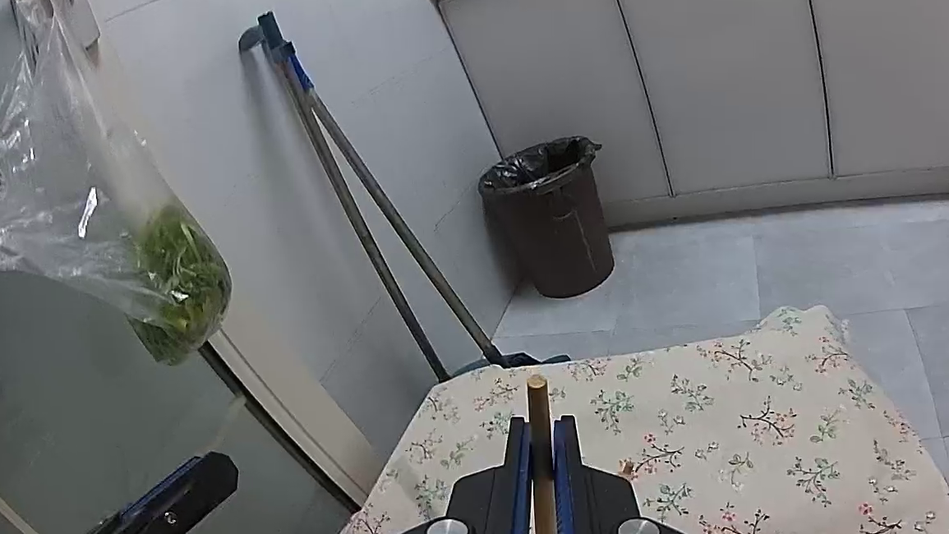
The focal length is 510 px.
how far between the floral cloth at (x=759, y=443) and the black bin at (x=541, y=195) Answer: 714 millimetres
Can I get the width of the black bin? Answer: 233 millimetres
Tell me the actual length of the black bin. Answer: 369 millimetres
From this vantage point, how far off is the floral cloth? Answer: 430 millimetres
